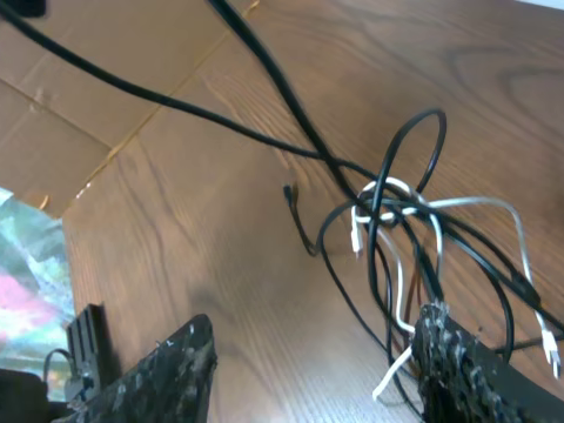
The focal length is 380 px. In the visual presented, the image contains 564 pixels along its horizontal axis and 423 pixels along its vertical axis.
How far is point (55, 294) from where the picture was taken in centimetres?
104.4

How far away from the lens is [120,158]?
34.34 inches

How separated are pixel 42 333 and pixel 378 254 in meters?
1.07

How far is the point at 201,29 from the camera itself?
83.2cm

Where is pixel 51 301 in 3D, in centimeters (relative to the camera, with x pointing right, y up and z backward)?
(-61.5, -24.0, -104.8)

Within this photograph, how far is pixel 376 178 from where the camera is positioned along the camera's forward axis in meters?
0.44

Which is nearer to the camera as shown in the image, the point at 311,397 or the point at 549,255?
the point at 549,255

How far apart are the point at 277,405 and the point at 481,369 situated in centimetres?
38.1

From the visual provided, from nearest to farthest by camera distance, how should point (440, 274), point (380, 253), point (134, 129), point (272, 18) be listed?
point (440, 274) < point (380, 253) < point (272, 18) < point (134, 129)

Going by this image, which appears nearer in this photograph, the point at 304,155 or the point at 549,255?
the point at 549,255

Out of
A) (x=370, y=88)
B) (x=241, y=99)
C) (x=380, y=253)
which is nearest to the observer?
(x=380, y=253)

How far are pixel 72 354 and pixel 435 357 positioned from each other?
0.66 meters

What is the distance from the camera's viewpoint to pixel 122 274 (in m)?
0.67

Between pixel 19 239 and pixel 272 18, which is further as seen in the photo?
pixel 19 239

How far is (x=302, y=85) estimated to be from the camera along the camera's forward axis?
2.037ft

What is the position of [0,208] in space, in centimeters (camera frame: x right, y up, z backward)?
(-61.5, 0.7, -86.3)

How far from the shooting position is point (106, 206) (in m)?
0.81

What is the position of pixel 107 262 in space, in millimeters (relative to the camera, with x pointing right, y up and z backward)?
(-316, -93, -710)

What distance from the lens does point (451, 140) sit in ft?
1.38

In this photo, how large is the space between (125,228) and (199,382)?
69.9 centimetres

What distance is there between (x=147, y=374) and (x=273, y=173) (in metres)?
0.51

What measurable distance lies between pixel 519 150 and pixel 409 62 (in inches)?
8.19

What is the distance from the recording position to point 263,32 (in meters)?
0.77
